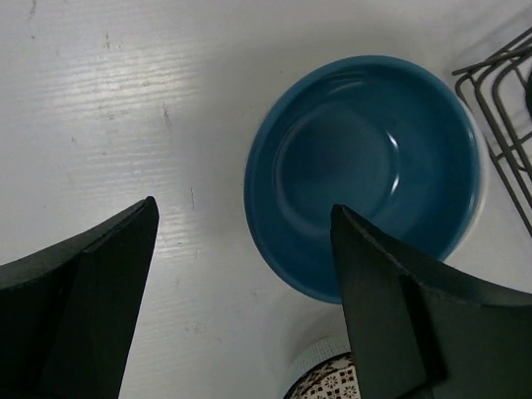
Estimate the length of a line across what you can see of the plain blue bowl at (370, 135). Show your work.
Physical size ≈ 11.6 cm
Edges: (247, 220), (471, 125)
Apparent size = √((471 − 247)² + (220 − 125)²) = 243 px
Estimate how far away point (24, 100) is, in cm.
24.0
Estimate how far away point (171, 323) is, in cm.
28.5
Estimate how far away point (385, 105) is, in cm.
19.9
